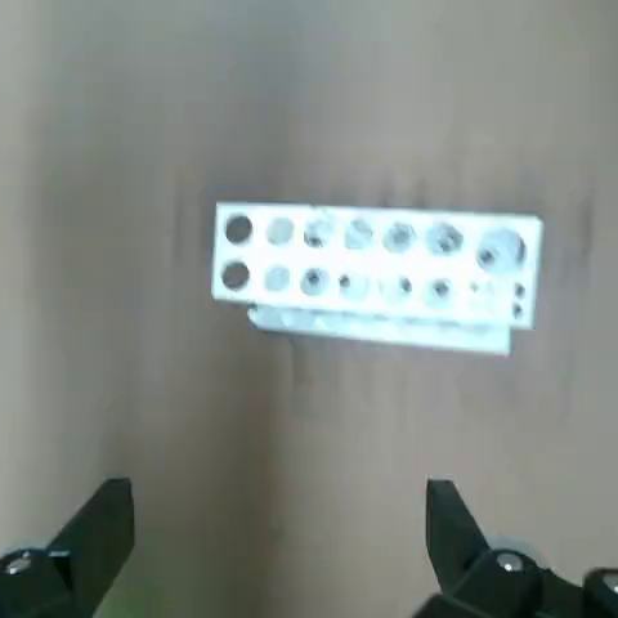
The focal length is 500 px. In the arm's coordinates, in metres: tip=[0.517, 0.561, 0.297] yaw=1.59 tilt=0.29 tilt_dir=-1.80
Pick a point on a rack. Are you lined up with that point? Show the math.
Rack: pixel (374, 273)
Going straight down, the gripper lands at: (395, 358)
Error right in the picture ≈ -0.004 m
Error up in the picture ≈ 0.071 m
Picture right, in the arm's axes = (cos(yaw), sin(yaw)) = (cos(1.59), sin(1.59)) = (-0.019, 1.000)
Picture up, in the arm's axes = (-sin(yaw), cos(yaw)) = (-1.000, -0.019)
Move = error right × picture right + error up × picture up = -0.004 × (-0.019, 1.000) + 0.071 × (-1.000, -0.019) = (-0.071, -0.005) m
Target = tip + move = (0.517, 0.561) + (-0.071, -0.005) = (0.446, 0.556) m
Distance to move = √((-0.071)² + (-0.005)²) = 0.071 m
Lined up (within 0.02 m)? 0.071 ≥ 0.02, so no
